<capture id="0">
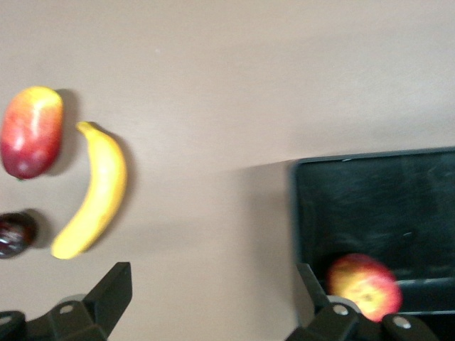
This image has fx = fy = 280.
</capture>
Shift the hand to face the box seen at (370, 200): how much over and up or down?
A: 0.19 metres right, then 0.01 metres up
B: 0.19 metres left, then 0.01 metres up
A
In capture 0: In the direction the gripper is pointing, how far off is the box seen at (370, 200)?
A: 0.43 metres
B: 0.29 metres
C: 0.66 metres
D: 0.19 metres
D
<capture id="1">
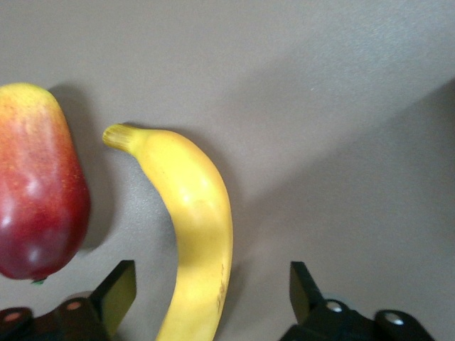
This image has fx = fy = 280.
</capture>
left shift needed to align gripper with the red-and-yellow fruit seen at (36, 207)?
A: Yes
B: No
A
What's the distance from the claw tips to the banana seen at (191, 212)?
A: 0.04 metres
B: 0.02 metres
A
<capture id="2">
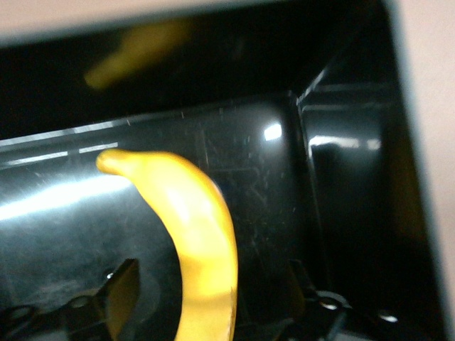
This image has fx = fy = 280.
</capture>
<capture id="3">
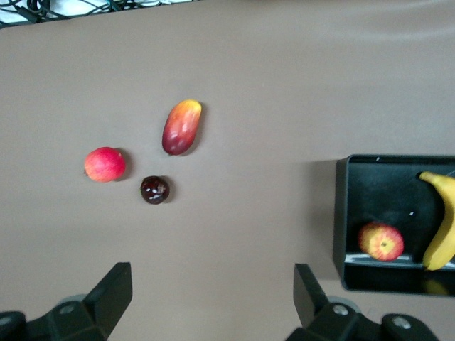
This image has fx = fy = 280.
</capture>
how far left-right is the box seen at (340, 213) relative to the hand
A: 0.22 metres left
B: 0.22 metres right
B
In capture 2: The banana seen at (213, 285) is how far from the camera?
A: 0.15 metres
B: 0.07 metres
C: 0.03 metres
A
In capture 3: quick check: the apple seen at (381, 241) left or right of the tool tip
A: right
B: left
A
